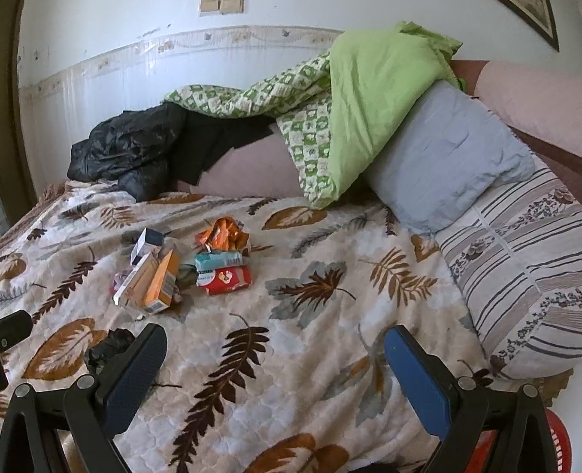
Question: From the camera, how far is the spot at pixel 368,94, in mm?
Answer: around 536 mm

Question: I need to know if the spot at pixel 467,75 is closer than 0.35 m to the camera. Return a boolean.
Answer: false

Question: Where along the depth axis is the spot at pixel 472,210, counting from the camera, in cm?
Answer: around 50.5 cm

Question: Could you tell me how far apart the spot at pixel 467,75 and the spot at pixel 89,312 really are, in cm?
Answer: around 114.7 cm

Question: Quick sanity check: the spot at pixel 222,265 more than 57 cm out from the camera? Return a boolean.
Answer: false

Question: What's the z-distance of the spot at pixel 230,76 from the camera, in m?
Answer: around 0.866 m

